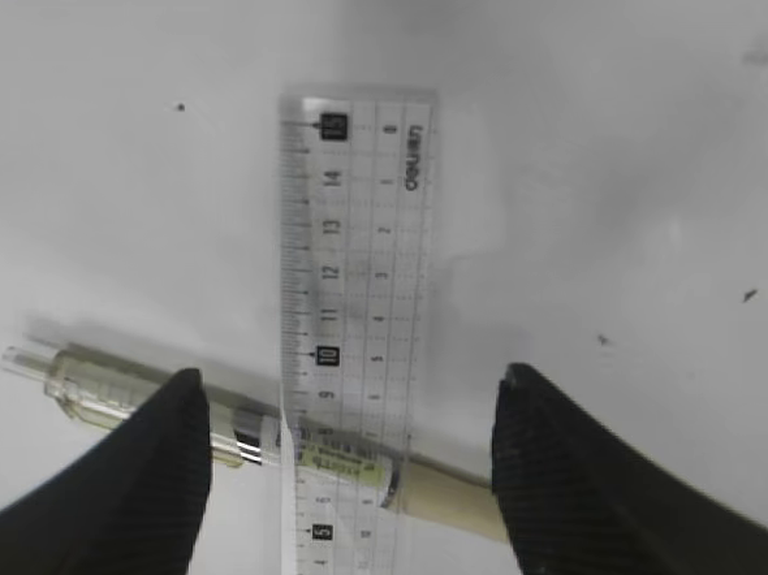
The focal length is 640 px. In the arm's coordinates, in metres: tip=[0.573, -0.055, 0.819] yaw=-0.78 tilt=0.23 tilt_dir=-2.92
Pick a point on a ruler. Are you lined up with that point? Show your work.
Ruler: at (358, 152)
Where the gripper would land: (359, 302)
Offset right in the picture: about -0.001 m
Offset up in the picture: about 0.035 m
Picture right, in the arm's axes = (cos(yaw), sin(yaw)) = (cos(-0.78), sin(-0.78)) = (0.711, -0.703)
Picture up, in the arm's axes = (-sin(yaw), cos(yaw)) = (0.703, 0.711)
Move = offset right * picture right + offset up * picture up = -0.001 * (0.711, -0.703) + 0.035 * (0.703, 0.711) = (0.024, 0.026) m
Goal = tip + move = (0.573, -0.055) + (0.024, 0.026) = (0.597, -0.029) m
Length of the move = sqrt(0.024^2 + 0.026^2) = 0.035 m
Lined up (within 0.02 m)? 0.035 >= 0.02, so no
